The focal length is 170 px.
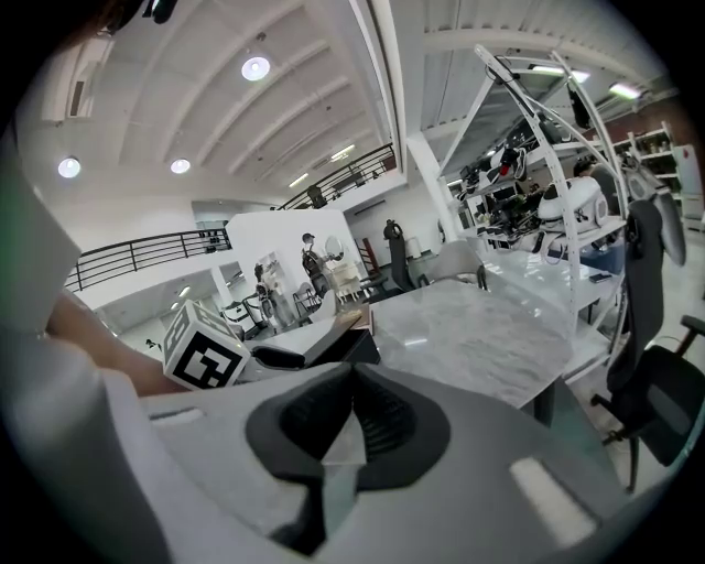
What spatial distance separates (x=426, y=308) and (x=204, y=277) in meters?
6.496

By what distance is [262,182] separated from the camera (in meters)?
6.742

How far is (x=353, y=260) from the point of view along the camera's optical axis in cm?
381.9

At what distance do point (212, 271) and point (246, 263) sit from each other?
1108 mm

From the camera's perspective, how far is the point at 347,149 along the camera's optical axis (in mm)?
6417

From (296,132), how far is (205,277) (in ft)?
20.069

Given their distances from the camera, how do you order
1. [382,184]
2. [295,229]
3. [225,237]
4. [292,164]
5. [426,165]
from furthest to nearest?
[292,164]
[225,237]
[382,184]
[295,229]
[426,165]

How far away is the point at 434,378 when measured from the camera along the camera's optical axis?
0.884ft

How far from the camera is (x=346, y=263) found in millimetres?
3753

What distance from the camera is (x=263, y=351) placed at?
237 mm

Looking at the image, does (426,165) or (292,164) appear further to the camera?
(292,164)

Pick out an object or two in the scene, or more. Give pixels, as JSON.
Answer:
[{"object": "box", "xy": [344, 350]}]

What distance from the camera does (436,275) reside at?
4.318ft

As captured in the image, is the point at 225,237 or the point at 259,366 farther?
the point at 225,237

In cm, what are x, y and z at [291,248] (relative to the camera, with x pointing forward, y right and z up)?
(411.8, -160.6, 85.3)

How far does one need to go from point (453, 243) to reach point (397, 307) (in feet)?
3.183

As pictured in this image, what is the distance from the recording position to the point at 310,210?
3.736 metres

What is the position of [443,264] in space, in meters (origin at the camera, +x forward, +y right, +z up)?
(1.288, 0.756, 0.136)
